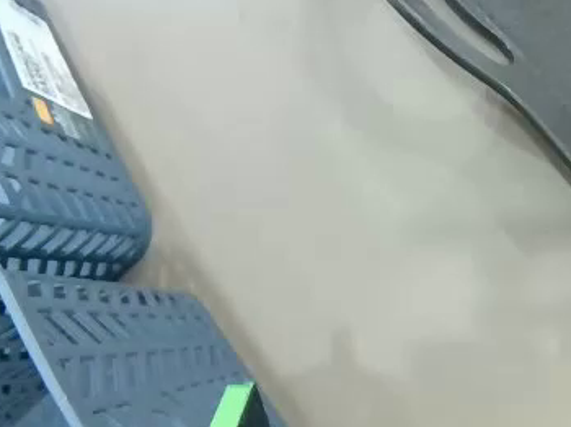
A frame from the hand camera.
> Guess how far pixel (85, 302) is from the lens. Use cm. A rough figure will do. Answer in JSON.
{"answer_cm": 20}
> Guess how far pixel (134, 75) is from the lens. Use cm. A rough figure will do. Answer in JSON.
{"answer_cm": 31}
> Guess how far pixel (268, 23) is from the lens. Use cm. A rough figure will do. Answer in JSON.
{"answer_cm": 28}
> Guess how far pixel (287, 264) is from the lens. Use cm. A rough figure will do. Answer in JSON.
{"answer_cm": 27}
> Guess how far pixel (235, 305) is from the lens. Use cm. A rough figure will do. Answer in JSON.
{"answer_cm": 27}
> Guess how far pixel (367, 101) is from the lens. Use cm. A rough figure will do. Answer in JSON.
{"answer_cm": 26}
